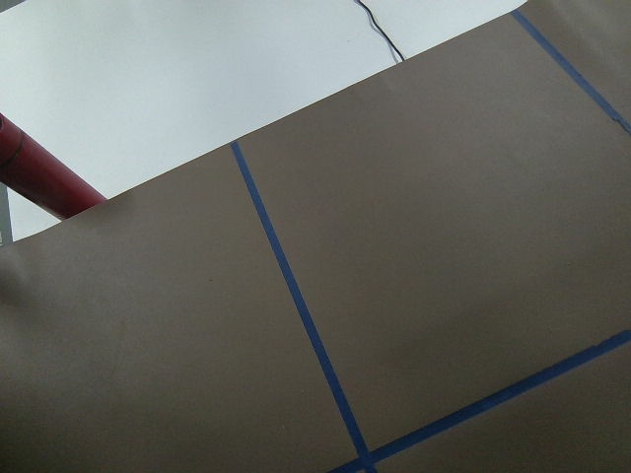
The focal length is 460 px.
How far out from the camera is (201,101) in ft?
2.54

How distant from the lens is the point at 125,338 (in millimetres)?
507

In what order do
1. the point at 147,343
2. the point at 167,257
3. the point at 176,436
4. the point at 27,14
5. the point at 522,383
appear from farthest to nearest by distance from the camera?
1. the point at 27,14
2. the point at 167,257
3. the point at 147,343
4. the point at 176,436
5. the point at 522,383

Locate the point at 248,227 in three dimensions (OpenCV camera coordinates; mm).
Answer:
(-78, -14, 535)

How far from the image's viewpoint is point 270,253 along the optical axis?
0.52 metres

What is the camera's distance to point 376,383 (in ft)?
1.44

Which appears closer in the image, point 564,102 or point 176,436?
point 176,436

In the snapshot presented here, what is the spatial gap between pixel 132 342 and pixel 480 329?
1.201 feet

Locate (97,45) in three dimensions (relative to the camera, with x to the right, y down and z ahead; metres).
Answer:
(-0.421, -0.372, 0.880)

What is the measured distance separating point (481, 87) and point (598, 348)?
320 millimetres

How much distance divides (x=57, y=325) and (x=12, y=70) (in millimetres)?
642

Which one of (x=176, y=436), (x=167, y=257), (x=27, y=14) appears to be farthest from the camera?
(x=27, y=14)

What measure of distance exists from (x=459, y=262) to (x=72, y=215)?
49.9 cm

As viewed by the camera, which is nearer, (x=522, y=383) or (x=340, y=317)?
(x=522, y=383)

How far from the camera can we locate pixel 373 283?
48.0 centimetres

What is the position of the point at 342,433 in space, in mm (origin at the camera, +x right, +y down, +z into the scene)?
(25, 181, 427)

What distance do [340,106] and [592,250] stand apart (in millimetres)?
327

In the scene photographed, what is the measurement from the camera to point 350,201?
52.4cm

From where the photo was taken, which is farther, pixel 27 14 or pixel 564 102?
pixel 27 14

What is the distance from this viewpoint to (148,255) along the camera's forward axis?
0.54 m

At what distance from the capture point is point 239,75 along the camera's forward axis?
0.78 meters

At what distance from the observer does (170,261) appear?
535 millimetres

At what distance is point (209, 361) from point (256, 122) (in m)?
0.41
